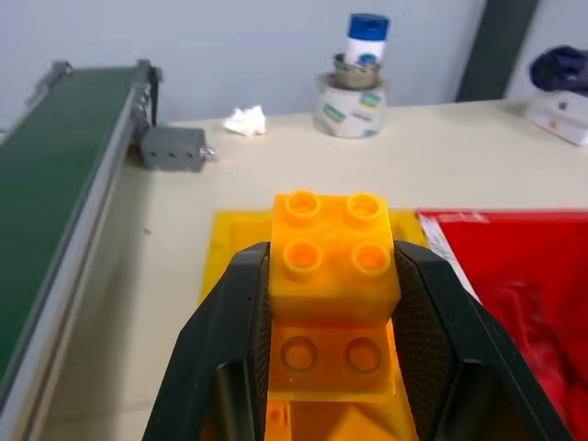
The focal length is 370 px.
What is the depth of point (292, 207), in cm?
9.9
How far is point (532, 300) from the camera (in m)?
0.217
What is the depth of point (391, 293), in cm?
8.3
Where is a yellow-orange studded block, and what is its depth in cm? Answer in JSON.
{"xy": [333, 277], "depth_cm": 8.6}
